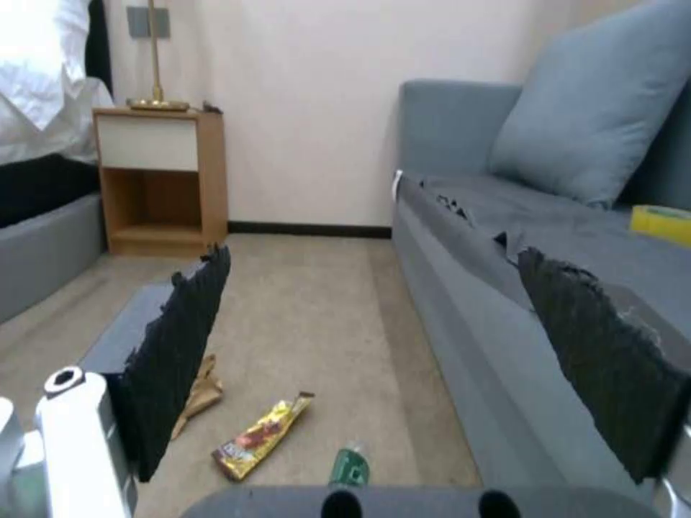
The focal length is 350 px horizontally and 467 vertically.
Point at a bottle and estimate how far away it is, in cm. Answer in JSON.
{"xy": [350, 465], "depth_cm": 56.5}
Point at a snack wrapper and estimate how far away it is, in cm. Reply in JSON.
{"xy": [261, 436], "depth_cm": 68.0}
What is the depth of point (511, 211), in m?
0.795
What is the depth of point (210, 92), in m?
1.644
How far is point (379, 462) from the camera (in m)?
0.660
